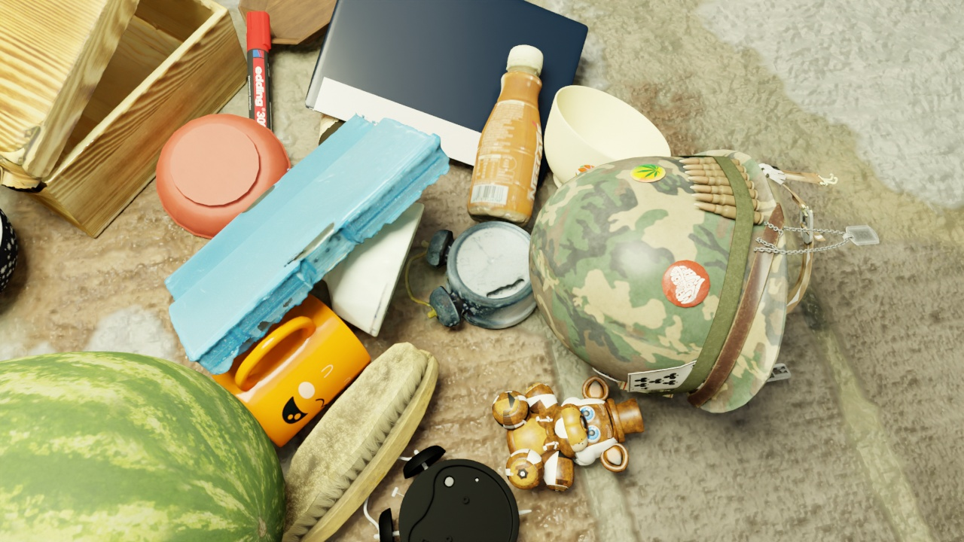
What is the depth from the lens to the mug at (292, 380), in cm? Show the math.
Edge pixels: (248, 409), (343, 321)
Actual size across the view ≈ 10.0 cm
Apparent size = √((343 - 248)² + (409 - 321)²) = 129 px
Focal length ≈ 690 px
Distance from the camera = focal length · actual size / apparent size = 690 · 10.0 / 129 = 53.5 cm
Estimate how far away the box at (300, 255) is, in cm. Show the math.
Edge pixels: (185, 354), (431, 135)
Actual size across the view ≈ 26.0 cm
Apparent size = √((431 - 185)² + (354 - 135)²) = 329 px
Distance from the camera = focal length · actual size / apparent size = 690 · 26.0 / 329 = 54.5 cm
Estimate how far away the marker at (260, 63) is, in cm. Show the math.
Edge pixels: (257, 11), (259, 124)
Actual size across the view ≈ 11.1 cm
Apparent size = √((259 - 257)² + (124 - 11)²) = 113 px
Distance from the camera = focal length · actual size / apparent size = 690 · 11.1 / 113 = 67.8 cm
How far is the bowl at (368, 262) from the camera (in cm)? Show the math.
Edge pixels: (416, 202), (367, 333)
Actual size across the view ≈ 11.5 cm
Apparent size = √((416 - 367)² + (333 - 202)²) = 140 px
Distance from the camera = focal length · actual size / apparent size = 690 · 11.5 / 140 = 56.7 cm
